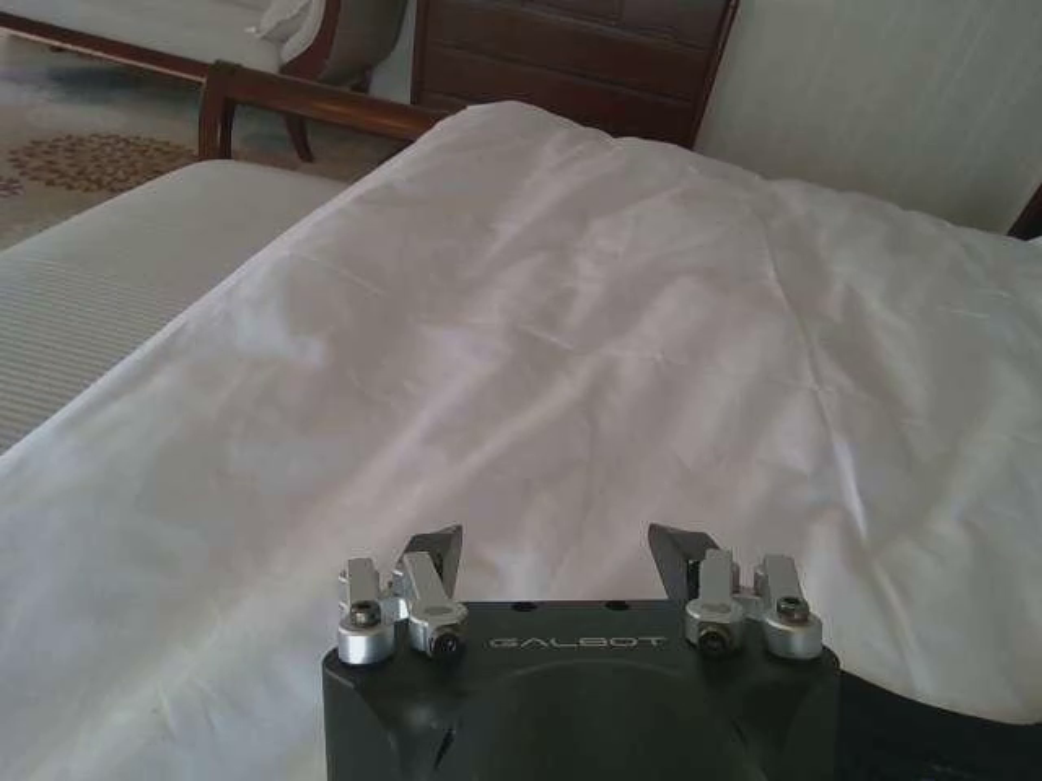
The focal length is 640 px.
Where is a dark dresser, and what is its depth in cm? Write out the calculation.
Location: (621, 65)
Endpoints: (414, 73), (715, 73)
Size in the image = 715 - 414 = 301 px
Physical size ≈ 114.5 cm
Depth = focal length · physical size / size in the image = 640 · 114.5 / 301 = 243.5 cm
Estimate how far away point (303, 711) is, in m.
0.249
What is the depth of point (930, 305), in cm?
73.4
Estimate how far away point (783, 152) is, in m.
2.899
